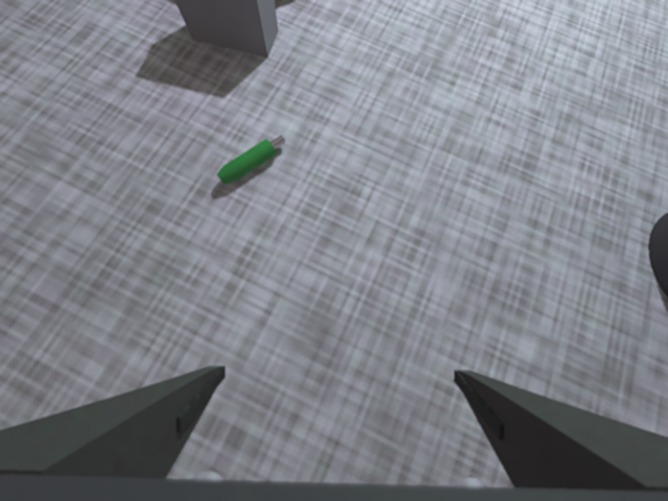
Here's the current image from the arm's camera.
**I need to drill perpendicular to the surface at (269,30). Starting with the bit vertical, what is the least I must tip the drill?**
About 90°.

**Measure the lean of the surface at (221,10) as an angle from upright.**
About 0°.

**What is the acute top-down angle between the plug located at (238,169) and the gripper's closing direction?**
About 40°.

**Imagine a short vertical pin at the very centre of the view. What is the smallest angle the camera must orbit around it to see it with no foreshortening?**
About 75°.

